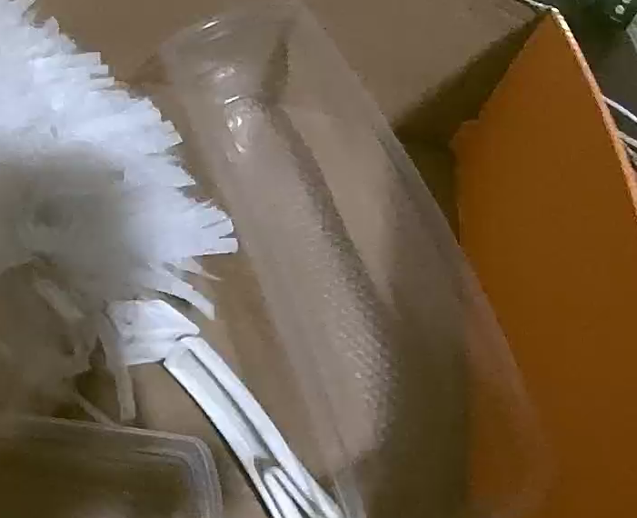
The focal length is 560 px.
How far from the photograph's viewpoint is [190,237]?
151 mm

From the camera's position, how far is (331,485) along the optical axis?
0.165m

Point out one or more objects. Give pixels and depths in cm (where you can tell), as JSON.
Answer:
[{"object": "clear plastic container", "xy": [334, 270]}, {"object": "white fluffy duster", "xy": [7, 161], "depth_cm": 13.3}]

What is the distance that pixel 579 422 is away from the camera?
0.133 meters

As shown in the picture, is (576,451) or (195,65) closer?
(576,451)

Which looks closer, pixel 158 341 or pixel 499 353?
pixel 158 341

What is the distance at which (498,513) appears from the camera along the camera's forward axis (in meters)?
0.152

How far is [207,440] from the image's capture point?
163 mm

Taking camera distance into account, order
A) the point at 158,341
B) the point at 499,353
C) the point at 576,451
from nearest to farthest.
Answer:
the point at 576,451, the point at 158,341, the point at 499,353

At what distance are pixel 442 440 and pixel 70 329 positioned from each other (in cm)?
12.6

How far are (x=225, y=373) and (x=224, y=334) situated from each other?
0.030 metres

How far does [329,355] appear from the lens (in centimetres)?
18.9

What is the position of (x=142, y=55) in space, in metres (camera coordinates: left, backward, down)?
(0.069, -0.224, -0.091)

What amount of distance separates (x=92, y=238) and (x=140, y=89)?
0.127 metres

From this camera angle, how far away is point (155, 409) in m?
0.165

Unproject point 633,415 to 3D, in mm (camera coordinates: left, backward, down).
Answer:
(-77, -114, 30)

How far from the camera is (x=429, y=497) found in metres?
0.171

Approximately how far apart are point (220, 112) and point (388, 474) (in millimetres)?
161
